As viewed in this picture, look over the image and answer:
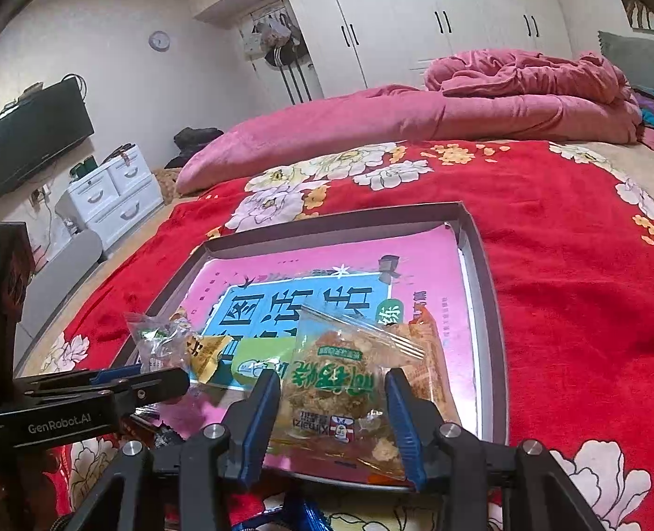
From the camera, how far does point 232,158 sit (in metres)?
0.68

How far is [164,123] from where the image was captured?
1865mm

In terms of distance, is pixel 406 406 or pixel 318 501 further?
pixel 318 501

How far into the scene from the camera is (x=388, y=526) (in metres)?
0.09

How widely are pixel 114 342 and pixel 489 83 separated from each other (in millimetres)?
844

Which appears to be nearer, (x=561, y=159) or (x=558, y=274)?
(x=558, y=274)

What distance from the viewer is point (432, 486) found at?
0.05 m

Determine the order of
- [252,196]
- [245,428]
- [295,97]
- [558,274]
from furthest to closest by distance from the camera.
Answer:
[295,97], [252,196], [558,274], [245,428]

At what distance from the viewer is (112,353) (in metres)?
0.28

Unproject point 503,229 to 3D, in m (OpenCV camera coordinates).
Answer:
(0.155, -0.037, 0.219)

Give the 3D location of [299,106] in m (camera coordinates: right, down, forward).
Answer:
(-0.076, -0.442, 0.702)

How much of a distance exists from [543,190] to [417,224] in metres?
0.16

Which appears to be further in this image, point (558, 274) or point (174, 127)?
point (174, 127)

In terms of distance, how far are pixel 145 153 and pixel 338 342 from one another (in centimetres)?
230.5

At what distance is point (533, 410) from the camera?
0.10 metres

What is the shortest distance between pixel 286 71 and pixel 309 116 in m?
2.87

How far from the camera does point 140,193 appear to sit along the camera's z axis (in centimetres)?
138.3

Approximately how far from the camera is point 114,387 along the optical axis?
0.355 feet

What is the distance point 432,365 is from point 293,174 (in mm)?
469

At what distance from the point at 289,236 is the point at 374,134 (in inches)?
14.51

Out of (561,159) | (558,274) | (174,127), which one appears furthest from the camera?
(174,127)

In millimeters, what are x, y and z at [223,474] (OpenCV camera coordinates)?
(-27, 51, 54)

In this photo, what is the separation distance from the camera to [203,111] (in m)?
2.25
